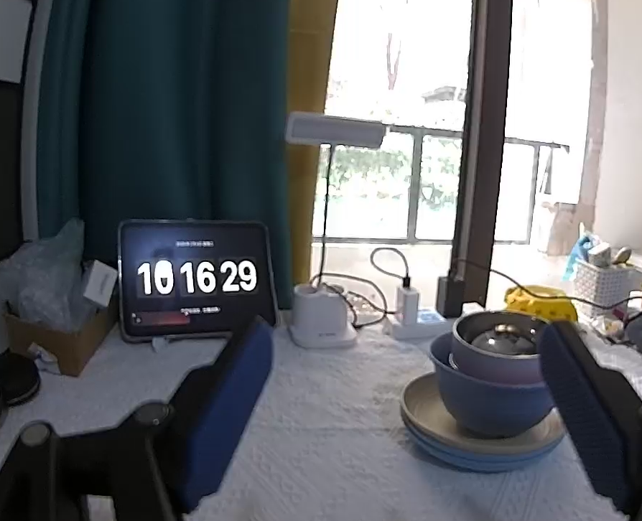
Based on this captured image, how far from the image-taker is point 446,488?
1.197 feet

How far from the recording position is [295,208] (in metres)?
0.71

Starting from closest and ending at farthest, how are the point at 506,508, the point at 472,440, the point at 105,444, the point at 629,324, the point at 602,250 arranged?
the point at 105,444 < the point at 506,508 < the point at 472,440 < the point at 629,324 < the point at 602,250

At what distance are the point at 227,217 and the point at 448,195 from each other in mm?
570

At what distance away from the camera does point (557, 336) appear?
0.10 m

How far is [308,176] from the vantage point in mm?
690

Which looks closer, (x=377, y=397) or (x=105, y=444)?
(x=105, y=444)

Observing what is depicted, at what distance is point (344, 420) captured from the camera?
0.48 metres

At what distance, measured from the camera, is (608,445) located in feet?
0.22

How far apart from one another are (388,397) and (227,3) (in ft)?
2.03

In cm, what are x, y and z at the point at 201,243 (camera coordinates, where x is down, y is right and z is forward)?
(-2.3, -18.6, 66.6)

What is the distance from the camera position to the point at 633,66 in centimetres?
117.3

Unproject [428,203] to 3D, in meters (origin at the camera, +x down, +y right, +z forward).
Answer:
(-0.140, 0.263, 1.053)

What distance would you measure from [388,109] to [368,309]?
446mm

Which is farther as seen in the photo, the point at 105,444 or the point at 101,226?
the point at 101,226

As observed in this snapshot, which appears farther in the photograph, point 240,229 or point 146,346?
point 240,229

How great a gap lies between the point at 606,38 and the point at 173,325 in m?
1.54

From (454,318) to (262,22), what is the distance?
568 millimetres

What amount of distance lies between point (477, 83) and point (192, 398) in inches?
33.32

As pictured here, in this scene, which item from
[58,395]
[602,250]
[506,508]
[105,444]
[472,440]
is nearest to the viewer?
[105,444]

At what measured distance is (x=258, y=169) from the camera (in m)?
0.67

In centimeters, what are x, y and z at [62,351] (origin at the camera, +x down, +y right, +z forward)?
(12.0, -33.1, 48.0)

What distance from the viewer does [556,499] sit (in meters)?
0.33
